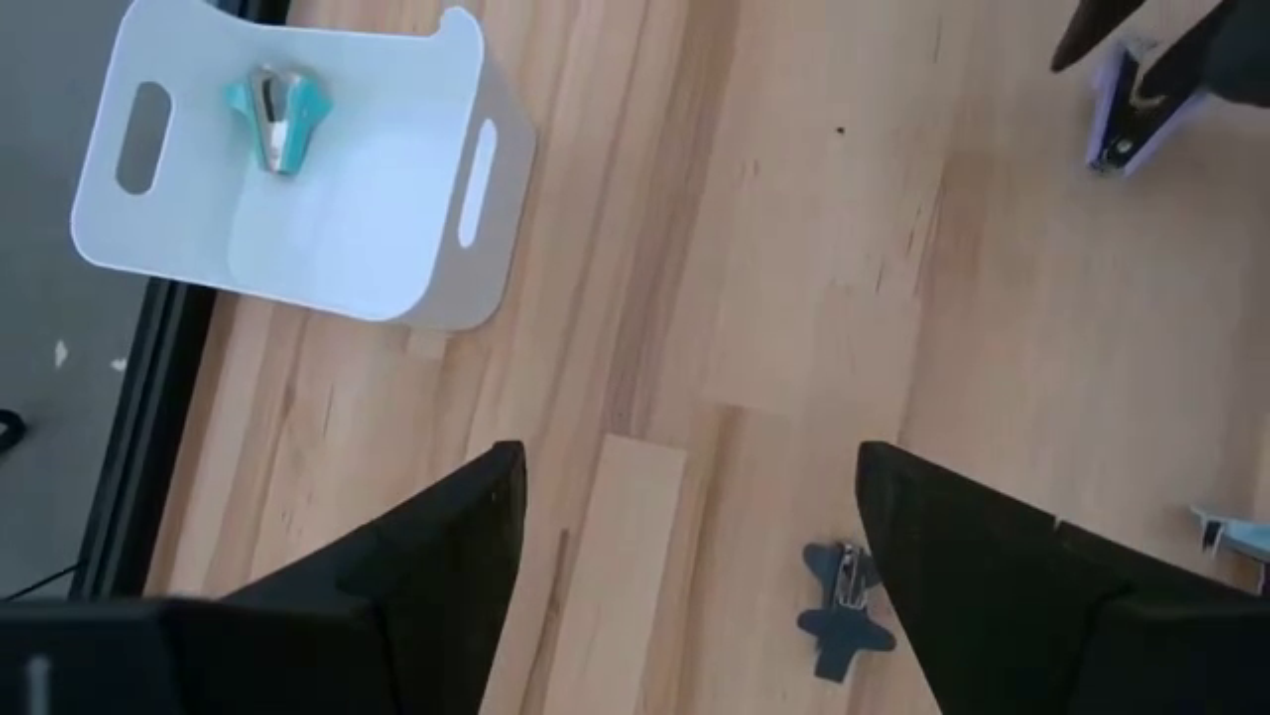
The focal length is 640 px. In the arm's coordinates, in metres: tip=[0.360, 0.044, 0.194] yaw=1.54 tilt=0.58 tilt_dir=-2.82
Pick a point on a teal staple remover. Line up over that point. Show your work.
Teal staple remover: pixel (280, 120)
Where the gripper would land: (758, 483)
Offset right in the picture ~ -0.256 m
Offset up in the picture ~ 0.200 m
Picture right, in the arm's axes = (cos(yaw), sin(yaw)) = (cos(1.54), sin(1.54)) = (0.031, 1.000)
Picture up, in the arm's axes = (-sin(yaw), cos(yaw)) = (-1.000, 0.031)
Move = offset right * picture right + offset up * picture up = -0.256 * (0.031, 1.000) + 0.200 * (-1.000, 0.031) = (-0.208, -0.250) m
Target = tip + move = (0.360, 0.044) + (-0.208, -0.250) = (0.152, -0.206) m
Length of the move = sqrt((-0.208)**2 + (-0.250)**2) = 0.325 m
Lined up before the move (within 0.02 m)? 0.325 >= 0.02, so no
